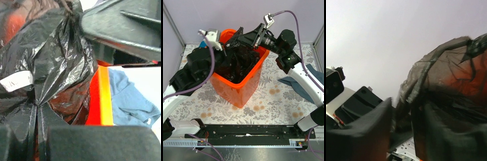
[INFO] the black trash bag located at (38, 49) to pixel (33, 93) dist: 0.03 m
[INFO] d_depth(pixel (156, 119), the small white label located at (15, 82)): 0.72 m
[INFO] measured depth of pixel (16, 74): 0.12 m
